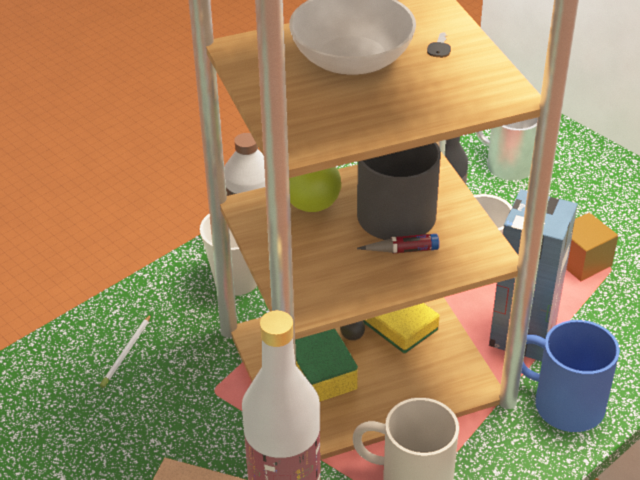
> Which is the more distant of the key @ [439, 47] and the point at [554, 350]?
The point at [554, 350].
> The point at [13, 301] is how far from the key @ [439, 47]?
5.3 feet.
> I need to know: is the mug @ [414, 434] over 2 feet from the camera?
Yes.
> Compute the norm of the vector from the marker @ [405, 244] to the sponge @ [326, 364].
0.7 feet.
